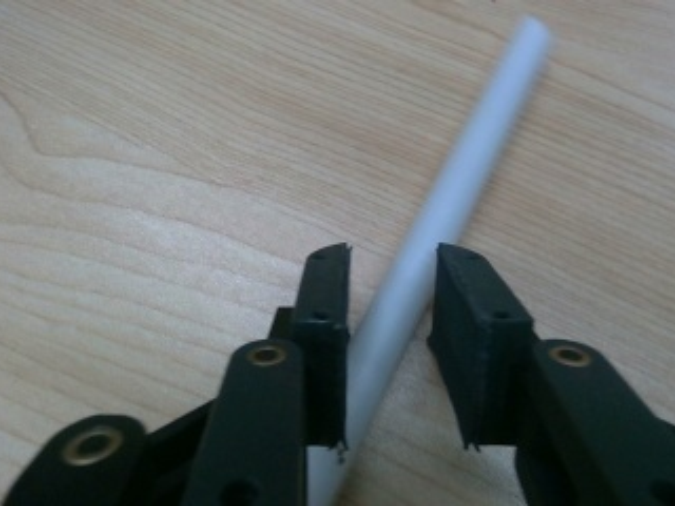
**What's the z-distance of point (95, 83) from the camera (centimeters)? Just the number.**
14.7

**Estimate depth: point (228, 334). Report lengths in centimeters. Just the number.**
11.5

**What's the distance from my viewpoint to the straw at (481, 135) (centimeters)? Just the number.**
12.4

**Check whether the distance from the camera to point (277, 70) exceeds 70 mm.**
Yes.

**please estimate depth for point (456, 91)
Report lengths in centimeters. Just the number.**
13.7

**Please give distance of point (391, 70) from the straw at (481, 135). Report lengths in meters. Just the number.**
0.038

